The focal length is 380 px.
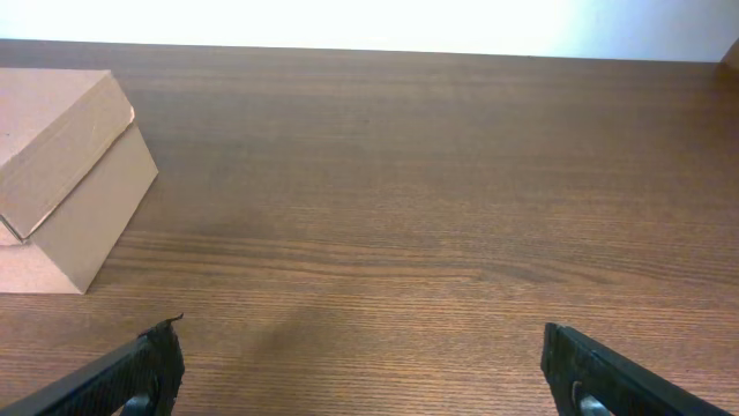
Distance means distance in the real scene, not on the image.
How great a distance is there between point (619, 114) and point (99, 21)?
73.2 centimetres

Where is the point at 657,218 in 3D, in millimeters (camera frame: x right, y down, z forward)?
(256, 11, 326)

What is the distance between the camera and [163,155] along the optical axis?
0.371 metres

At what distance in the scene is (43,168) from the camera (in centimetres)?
21.8

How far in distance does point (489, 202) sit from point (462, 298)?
0.107 m

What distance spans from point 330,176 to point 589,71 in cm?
44.3

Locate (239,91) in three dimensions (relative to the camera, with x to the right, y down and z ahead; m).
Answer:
(-0.158, -0.144, 0.468)

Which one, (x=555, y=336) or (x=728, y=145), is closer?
(x=555, y=336)

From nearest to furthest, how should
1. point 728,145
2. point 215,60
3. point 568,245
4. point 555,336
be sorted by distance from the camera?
point 555,336 < point 568,245 < point 728,145 < point 215,60

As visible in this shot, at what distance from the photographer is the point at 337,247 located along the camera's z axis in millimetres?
292

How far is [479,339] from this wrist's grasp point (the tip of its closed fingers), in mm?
171

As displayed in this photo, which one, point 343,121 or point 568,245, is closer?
point 568,245

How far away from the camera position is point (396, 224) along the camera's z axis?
0.312 m

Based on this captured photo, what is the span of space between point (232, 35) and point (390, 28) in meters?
0.240

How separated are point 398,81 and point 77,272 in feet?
1.333

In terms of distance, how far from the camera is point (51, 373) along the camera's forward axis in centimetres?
21.8

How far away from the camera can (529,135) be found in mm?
415

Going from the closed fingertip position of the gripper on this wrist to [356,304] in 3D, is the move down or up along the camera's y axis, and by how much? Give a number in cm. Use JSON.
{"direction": "down", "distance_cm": 3.2}

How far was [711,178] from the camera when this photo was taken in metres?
0.371

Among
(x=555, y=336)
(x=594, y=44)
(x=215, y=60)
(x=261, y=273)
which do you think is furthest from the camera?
(x=594, y=44)

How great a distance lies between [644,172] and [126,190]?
0.481 m

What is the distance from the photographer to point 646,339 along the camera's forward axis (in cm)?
24.5

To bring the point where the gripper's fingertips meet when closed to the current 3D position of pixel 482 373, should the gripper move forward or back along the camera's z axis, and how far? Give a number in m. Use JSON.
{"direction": "forward", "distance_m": 0.130}

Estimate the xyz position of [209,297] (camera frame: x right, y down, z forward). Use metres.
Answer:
(-0.108, 0.063, 0.257)

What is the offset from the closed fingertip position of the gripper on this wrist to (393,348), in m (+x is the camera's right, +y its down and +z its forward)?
(0.017, 0.054, 0.141)

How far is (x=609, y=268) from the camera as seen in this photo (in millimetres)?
285

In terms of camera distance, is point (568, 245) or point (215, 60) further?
point (215, 60)
